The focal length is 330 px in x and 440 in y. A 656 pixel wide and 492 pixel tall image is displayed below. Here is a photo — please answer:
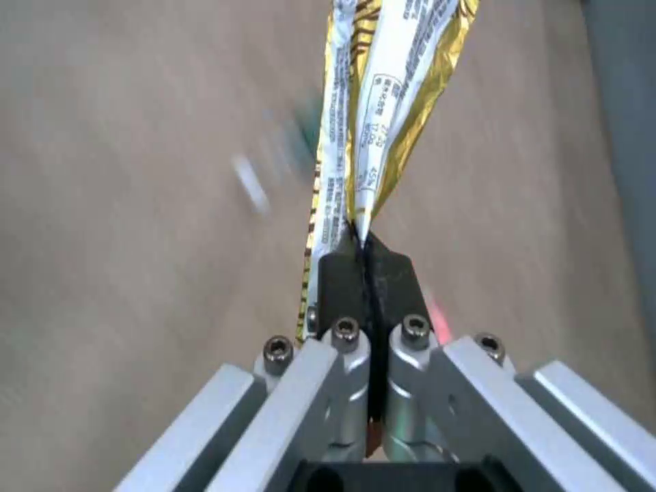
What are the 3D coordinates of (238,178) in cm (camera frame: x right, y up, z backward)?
(-12.8, 7.1, -47.2)

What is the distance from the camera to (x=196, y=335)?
0.368 metres

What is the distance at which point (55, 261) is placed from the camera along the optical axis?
14.62 inches

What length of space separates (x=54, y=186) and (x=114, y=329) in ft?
0.574

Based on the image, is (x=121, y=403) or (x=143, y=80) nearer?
(x=121, y=403)

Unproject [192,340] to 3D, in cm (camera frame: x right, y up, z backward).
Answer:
(-15.0, -7.9, -36.4)

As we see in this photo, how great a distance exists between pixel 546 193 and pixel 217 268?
56.9cm

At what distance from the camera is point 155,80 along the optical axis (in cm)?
52.2

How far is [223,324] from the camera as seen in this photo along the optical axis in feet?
1.241

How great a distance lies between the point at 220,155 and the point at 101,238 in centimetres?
17.2

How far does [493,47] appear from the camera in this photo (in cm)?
79.4

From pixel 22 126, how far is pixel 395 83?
535mm

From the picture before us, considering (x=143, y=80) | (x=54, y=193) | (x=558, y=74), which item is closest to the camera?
(x=54, y=193)

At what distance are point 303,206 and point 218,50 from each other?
0.955 ft

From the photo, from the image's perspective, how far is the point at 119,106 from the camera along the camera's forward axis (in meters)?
0.486

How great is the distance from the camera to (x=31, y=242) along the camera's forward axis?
37.5 cm

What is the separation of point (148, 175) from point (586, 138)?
835 mm

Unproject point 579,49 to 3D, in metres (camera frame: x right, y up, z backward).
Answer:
(0.670, 0.393, -0.883)

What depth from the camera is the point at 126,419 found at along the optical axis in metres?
0.320

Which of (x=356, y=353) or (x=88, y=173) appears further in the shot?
(x=88, y=173)

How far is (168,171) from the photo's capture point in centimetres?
45.4

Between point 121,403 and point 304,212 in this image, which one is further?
point 304,212

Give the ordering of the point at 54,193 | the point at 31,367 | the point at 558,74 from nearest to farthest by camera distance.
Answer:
1. the point at 31,367
2. the point at 54,193
3. the point at 558,74
